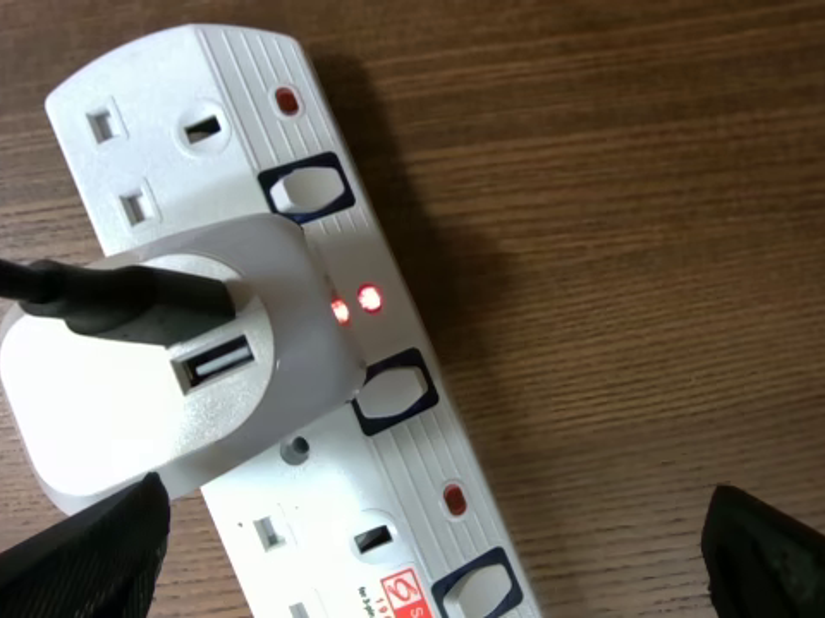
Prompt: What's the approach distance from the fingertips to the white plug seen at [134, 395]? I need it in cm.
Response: Approximately 1.4 centimetres.

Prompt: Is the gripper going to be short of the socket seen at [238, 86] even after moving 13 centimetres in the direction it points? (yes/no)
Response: No.

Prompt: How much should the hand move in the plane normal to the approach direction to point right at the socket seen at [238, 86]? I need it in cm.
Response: Left by 5.0 centimetres, then up by 6.4 centimetres.

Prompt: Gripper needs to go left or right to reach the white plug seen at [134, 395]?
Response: Left.

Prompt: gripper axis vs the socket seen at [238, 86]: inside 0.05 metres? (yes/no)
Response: No.

